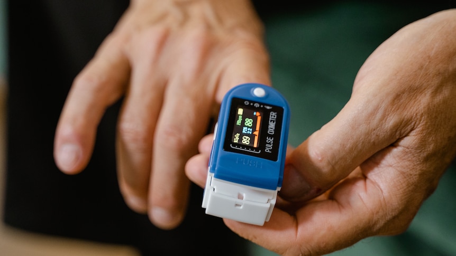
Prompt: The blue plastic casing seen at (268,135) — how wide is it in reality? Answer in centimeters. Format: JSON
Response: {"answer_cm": 3.4}

